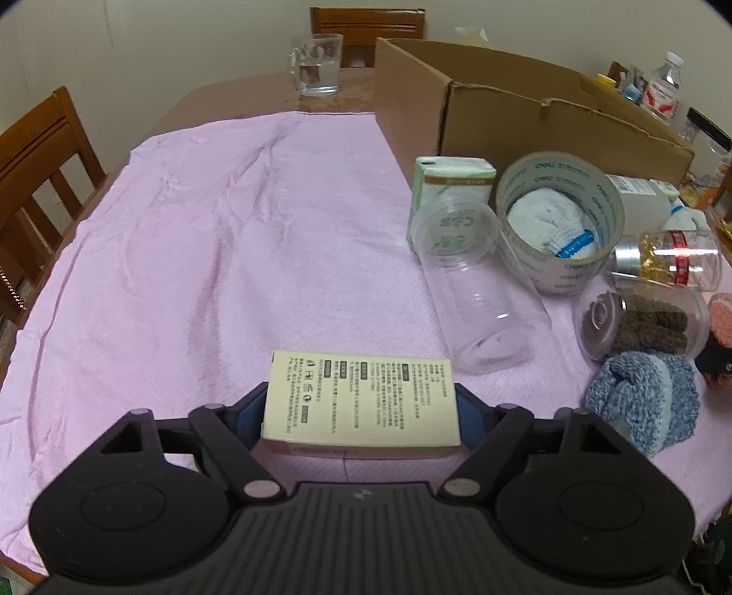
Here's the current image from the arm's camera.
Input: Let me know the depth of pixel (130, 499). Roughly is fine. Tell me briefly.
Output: The distance between the lens and pixel (130, 499) is 5 cm.
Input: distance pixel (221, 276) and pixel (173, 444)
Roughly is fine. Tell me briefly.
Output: The actual distance between pixel (221, 276) and pixel (173, 444) is close to 13 cm.
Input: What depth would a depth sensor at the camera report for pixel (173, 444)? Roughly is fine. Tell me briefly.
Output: Along the camera's viewing axis, pixel (173, 444) is 9 cm out.
